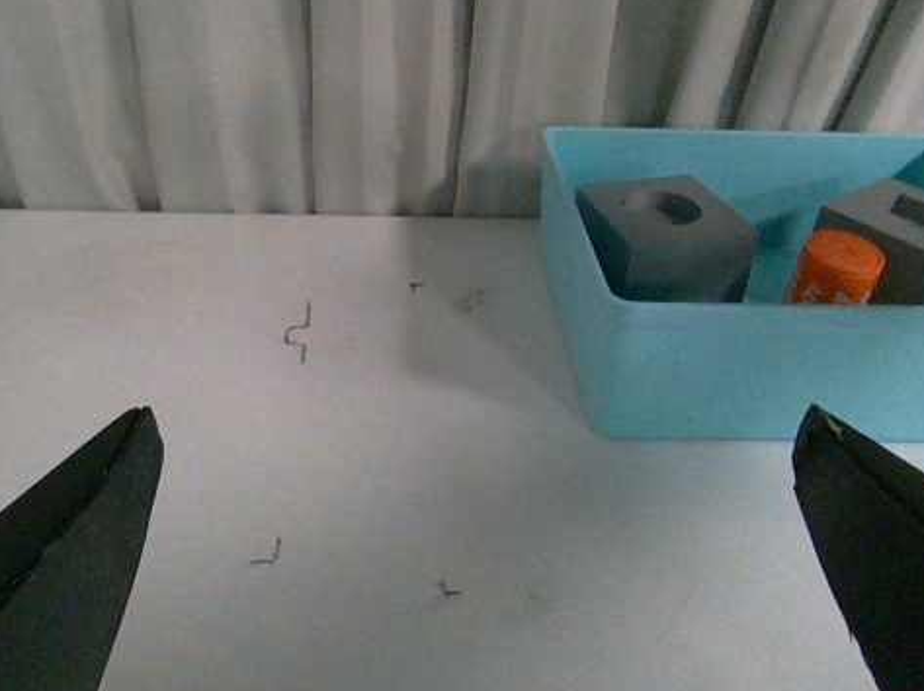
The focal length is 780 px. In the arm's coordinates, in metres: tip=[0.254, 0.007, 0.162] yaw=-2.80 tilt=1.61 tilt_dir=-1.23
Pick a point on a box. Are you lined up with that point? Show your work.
Box: pixel (667, 367)
Spot straight below the gripper: below the picture
Error right in the picture ~ 0.150 m
Error up in the picture ~ 0.263 m
Picture right, in the arm's axes = (cos(yaw), sin(yaw)) = (cos(-2.80), sin(-2.80)) = (-0.942, -0.335)
Picture up, in the arm's axes = (-sin(yaw), cos(yaw)) = (0.335, -0.942)
Move = error right * picture right + error up * picture up = 0.150 * (-0.942, -0.335) + 0.263 * (0.335, -0.942) = (-0.053, -0.298) m
New position = tip + move = (0.254, 0.007) + (-0.053, -0.298) = (0.201, -0.291) m
Length of the move = sqrt((-0.053)**2 + (-0.298)**2) = 0.303 m
Lined up (within 0.02 m)? 0.303 >= 0.02, so no
